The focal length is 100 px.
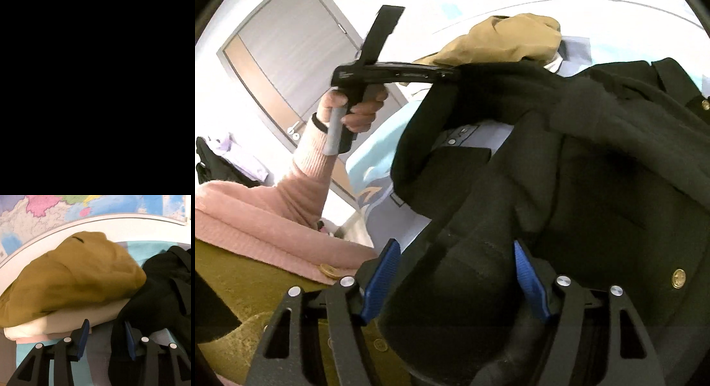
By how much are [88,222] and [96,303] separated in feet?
0.87

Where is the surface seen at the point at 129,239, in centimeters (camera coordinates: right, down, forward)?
(12.1, -19.1, 31.4)

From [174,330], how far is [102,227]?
34.8 cm

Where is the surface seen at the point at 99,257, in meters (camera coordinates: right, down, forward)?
(0.006, -0.058, 0.168)

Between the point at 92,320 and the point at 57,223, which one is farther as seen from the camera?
the point at 57,223

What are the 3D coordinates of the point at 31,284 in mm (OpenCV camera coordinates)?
(-122, -13, 161)

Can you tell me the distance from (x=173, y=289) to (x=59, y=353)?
23.2 cm

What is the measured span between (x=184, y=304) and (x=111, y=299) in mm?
160

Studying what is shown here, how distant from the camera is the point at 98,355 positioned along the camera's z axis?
0.15 meters

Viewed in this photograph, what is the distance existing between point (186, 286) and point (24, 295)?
34.5cm

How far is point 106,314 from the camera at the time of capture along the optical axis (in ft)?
0.53

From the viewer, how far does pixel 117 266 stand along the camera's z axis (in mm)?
165

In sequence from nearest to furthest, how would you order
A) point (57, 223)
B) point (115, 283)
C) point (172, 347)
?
point (172, 347)
point (115, 283)
point (57, 223)

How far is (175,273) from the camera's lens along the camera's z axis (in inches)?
7.55

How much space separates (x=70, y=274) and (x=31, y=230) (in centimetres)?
27.3

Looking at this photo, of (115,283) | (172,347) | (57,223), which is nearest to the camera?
(172,347)

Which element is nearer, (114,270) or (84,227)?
(114,270)

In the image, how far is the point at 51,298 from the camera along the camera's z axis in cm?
14.6

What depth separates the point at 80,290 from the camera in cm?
14.7

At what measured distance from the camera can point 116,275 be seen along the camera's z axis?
15.3 cm

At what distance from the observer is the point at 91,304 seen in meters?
0.15

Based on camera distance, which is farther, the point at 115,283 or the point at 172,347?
the point at 115,283

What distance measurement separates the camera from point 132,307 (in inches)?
5.33
